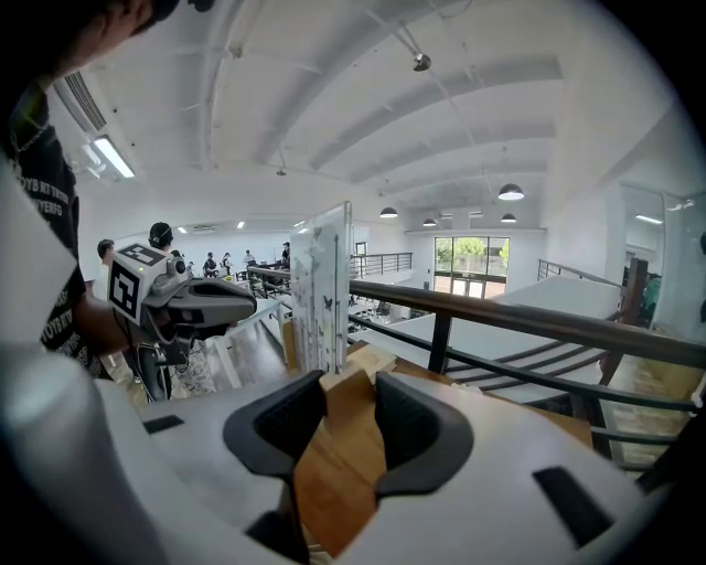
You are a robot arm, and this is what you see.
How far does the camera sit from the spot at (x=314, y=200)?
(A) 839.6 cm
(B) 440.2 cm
B
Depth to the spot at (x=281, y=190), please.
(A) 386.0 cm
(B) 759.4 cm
A
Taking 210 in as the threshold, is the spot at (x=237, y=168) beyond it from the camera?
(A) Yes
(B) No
B
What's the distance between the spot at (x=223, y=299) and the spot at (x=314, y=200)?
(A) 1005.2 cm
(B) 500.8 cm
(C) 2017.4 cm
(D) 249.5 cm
B
